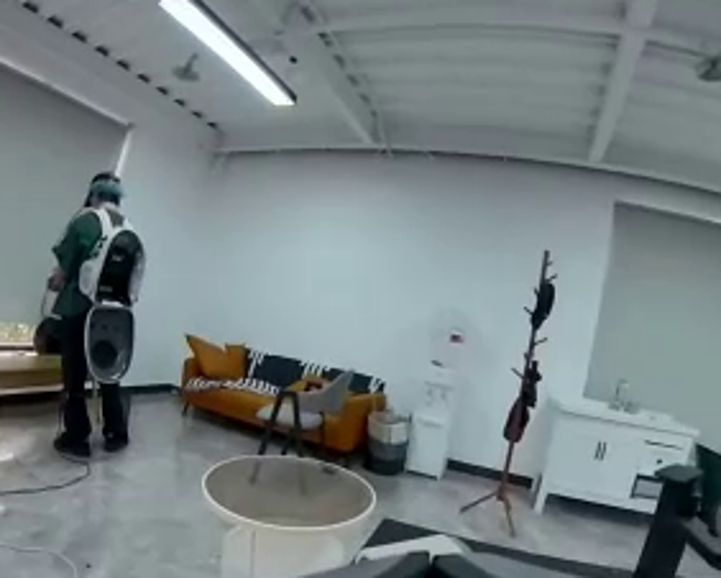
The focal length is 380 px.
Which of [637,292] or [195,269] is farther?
[195,269]

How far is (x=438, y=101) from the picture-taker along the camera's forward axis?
3035mm

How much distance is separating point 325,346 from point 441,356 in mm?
1143

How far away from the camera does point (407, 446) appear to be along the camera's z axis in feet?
9.13

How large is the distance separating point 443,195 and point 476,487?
249.2 cm

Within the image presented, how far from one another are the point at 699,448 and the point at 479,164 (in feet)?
9.80

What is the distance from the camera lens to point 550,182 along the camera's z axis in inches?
121.19

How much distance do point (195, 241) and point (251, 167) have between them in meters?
1.02

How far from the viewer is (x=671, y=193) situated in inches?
105.16

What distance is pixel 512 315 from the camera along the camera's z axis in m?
2.98

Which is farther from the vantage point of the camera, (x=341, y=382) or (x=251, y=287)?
(x=251, y=287)

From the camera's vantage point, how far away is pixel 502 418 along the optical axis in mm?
2847

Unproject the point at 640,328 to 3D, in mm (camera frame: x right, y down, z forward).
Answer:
(2258, 242, 2620)

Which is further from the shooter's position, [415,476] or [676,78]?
[415,476]

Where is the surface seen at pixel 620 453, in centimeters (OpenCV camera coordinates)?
(173.9, 106.9, 205.3)

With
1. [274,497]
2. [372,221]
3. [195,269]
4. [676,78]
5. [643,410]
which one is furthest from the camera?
[195,269]

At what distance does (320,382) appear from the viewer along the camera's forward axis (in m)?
3.28

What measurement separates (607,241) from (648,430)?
1581mm

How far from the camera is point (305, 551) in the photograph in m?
1.01

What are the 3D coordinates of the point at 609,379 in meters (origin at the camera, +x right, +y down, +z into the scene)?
(2.005, 0.678, 2.635)

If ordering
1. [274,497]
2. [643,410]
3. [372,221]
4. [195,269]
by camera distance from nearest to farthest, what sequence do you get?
[274,497]
[643,410]
[372,221]
[195,269]

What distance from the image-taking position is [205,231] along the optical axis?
4356mm

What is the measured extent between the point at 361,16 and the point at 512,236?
1978 millimetres
